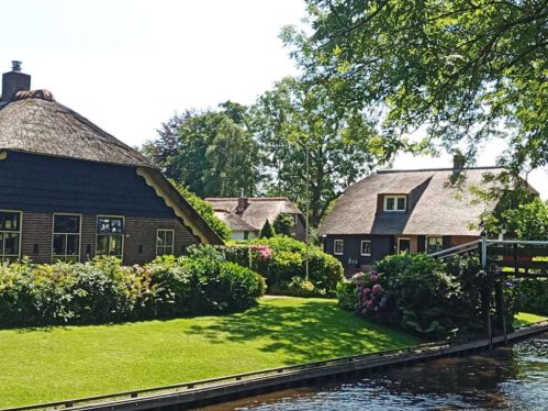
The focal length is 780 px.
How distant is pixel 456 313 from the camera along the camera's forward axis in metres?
26.2

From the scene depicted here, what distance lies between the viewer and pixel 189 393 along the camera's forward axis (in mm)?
16160

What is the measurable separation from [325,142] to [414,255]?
34.5 meters

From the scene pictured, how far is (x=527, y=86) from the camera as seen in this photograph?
17.4 metres

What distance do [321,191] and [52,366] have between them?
166 feet

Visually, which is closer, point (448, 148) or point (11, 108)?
point (448, 148)

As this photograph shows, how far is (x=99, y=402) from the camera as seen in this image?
1482 centimetres

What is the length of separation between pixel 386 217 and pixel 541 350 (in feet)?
80.9

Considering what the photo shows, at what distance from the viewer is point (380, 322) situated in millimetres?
26198

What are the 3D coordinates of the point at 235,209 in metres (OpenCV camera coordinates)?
(-2.80, 0.30, 58.05)

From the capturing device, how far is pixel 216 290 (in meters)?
25.0

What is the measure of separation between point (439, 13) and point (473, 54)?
125 centimetres

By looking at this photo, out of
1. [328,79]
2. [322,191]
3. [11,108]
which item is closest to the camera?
[328,79]

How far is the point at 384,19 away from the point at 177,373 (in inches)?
372

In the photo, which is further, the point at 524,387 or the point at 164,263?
the point at 164,263

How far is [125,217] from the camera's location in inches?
1101

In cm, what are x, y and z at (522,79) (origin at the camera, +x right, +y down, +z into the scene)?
(499, -253, 1534)

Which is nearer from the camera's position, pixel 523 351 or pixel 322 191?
pixel 523 351

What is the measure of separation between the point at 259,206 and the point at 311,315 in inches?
1264

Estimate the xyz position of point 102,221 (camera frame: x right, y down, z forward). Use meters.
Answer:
(-5.87, 0.56, 27.34)

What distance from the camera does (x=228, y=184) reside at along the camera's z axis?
66523 millimetres

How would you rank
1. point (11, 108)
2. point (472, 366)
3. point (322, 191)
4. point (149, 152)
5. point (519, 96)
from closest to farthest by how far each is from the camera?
1. point (519, 96)
2. point (472, 366)
3. point (11, 108)
4. point (322, 191)
5. point (149, 152)

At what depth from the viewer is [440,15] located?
1397cm
